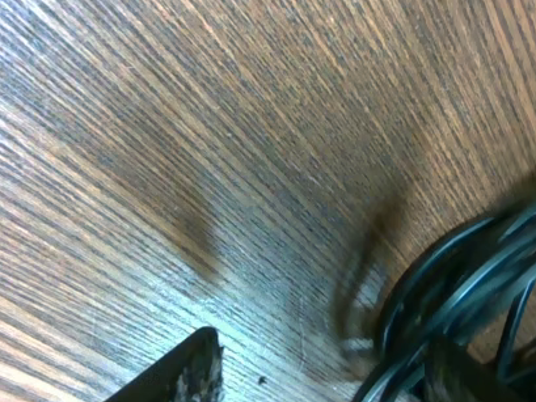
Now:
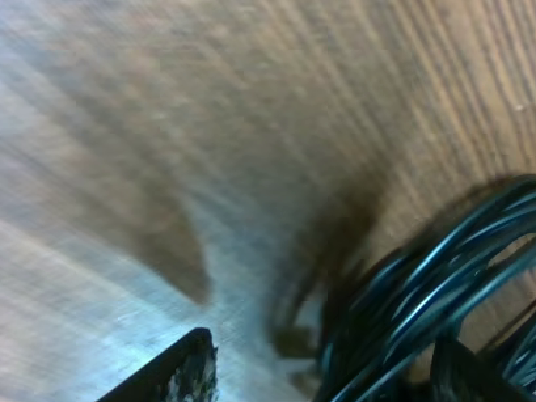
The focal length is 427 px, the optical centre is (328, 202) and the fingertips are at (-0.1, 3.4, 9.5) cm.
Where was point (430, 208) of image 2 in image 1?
[499, 197]
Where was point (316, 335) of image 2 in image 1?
[375, 317]
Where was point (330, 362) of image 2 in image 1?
[387, 343]
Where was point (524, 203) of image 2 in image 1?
out of view
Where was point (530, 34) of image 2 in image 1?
out of view
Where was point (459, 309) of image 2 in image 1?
[508, 295]
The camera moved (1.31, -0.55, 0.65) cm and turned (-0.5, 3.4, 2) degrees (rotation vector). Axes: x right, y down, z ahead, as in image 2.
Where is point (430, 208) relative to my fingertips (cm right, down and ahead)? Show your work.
In image 1: (499, 197)
Lens distortion: small
Corrected for the turn = (499, 197) rotated by (0.5, -3.4, -2) degrees = (470, 188)
Shift in x = 470 - 430 = 40 px
Pixels from centre = 470 - 328 = 142 px
Depth = (focal length * move right - pixels from centre * move ahead) / shift = (427 * 1.31 - 142 * 0.65) / 40 = (559.37 - 92.3) / 40 = 467.07 / 40 = 11.7 cm
Right of the camera = (x - centre x) * depth / focal length = (430 - 328) * 11.7 / 427 = 2.8 cm
Down from the camera = (y - centre y) * depth / focal length = (208 - 202) * 11.7 / 427 = 0.2 cm
From the fingertips = (right, down, depth) - fingertips = (2.8, 0.2, 11.7) - (-0.1, 3.4, 9.5) = (2.9, -3.2, 2.2) cm
Between the fingers? no
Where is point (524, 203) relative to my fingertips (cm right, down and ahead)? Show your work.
In image 1: out of view, so can't triangulate
Depth: about 11.5 cm
Right of the camera = (x - centre x) * depth / focal length = (524 - 328) * 11.5 / 427 = 5.3 cm
Down from the camera = (y - centre y) * depth / focal length = (203 - 202) * 11.5 / 427 = 0.0 cm
From the fingertips = (right, down, depth) - fingertips = (5.3, 0.0, 11.5) - (-0.1, 3.4, 9.5) = (5.4, -3.4, 2.0) cm
Between the fingers? no
